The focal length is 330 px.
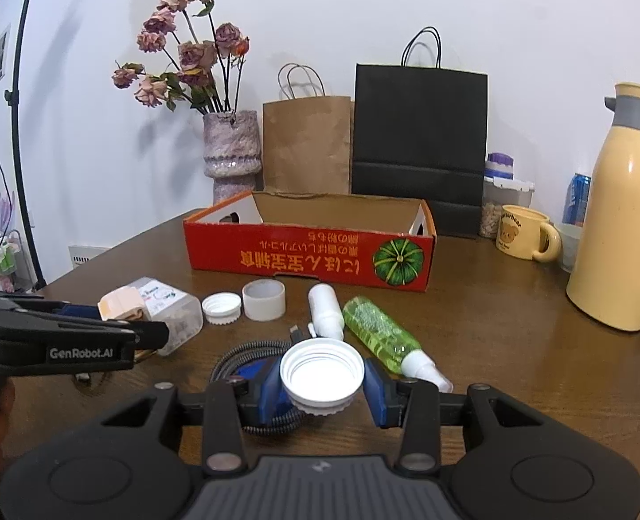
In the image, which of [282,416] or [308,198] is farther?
[308,198]

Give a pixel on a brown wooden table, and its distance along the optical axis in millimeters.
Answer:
(521, 357), 261 millimeters

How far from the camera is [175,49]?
720 mm

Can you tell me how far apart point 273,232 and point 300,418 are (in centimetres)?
24.7

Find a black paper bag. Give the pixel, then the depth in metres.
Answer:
(419, 131), 0.566 metres

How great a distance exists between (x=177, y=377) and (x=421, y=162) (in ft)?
1.771

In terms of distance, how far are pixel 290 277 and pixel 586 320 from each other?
396mm

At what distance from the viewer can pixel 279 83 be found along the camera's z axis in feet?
2.208

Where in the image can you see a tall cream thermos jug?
(628, 216)

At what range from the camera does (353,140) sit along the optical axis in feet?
1.989

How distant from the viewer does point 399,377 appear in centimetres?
24.7

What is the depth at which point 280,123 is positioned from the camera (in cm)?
69.3

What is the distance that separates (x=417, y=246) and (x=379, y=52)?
51.7 centimetres

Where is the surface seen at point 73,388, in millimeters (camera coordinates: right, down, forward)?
(-221, 108, 216)

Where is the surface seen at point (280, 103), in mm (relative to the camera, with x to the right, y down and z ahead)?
(-89, -353, 681)

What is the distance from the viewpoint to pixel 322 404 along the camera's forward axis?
126mm

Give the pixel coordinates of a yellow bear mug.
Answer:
(521, 238)

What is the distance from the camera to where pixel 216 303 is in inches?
13.00

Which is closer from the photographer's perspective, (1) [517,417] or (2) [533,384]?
(1) [517,417]

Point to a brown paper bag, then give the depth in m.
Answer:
[306,145], 0.678 m

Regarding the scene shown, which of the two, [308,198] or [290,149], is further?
[290,149]

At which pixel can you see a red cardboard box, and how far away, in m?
(309, 256), 0.402 m

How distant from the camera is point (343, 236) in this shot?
38.2 cm
